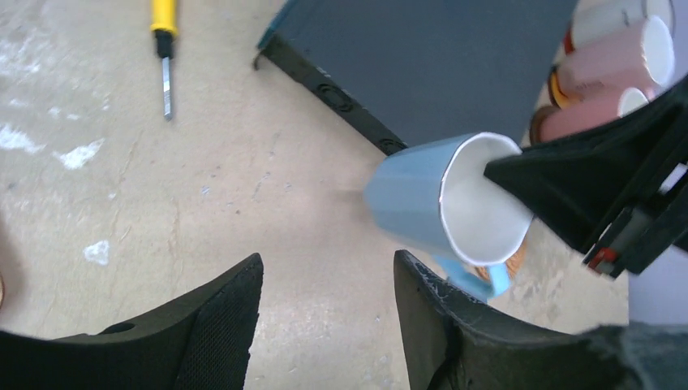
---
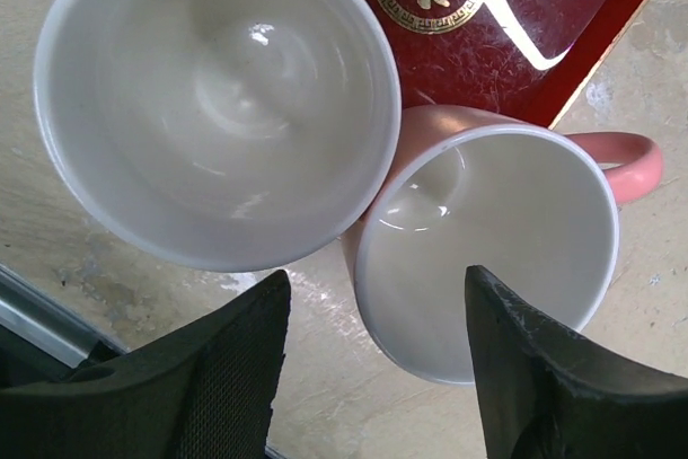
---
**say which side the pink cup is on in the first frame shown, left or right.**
Right.

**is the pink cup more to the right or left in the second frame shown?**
Right.

